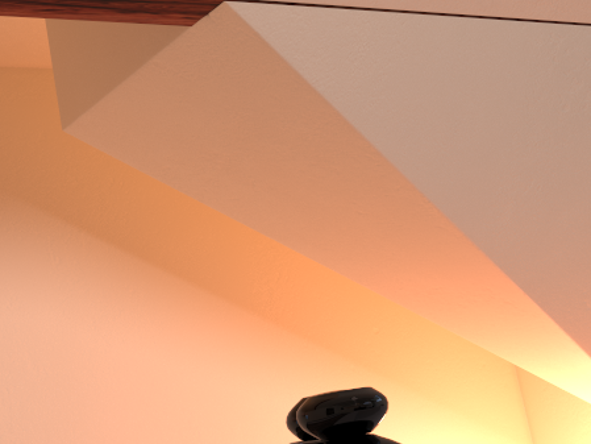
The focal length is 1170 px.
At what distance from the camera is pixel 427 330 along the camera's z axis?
376cm

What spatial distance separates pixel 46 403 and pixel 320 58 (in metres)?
1.36

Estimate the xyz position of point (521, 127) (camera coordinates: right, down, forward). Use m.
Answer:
(0.49, -0.20, 2.53)

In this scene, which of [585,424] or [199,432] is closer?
[199,432]

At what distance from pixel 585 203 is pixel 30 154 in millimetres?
1490

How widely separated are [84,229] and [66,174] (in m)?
0.16

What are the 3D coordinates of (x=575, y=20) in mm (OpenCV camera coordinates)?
(594, -427, 2482)

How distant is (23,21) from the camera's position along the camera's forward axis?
2.94m

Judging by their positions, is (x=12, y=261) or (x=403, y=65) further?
(x=12, y=261)

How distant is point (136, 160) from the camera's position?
8.85 feet

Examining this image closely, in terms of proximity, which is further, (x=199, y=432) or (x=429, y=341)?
(x=429, y=341)

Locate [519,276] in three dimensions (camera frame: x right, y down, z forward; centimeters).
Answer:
(52, 13, 272)

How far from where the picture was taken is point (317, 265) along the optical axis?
3.61 meters

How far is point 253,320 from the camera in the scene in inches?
135

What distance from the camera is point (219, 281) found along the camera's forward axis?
3.41 metres

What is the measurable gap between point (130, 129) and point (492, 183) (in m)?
0.80

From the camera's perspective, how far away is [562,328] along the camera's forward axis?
9.47 feet

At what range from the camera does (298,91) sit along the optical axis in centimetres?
222

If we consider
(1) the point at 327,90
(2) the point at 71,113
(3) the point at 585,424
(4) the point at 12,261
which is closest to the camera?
(1) the point at 327,90

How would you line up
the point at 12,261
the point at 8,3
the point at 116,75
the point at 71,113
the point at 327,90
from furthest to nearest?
the point at 12,261 > the point at 71,113 > the point at 116,75 > the point at 327,90 > the point at 8,3

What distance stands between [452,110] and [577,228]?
550 millimetres

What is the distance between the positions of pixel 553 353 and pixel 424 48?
1090 millimetres

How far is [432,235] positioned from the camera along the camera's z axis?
2.61 m
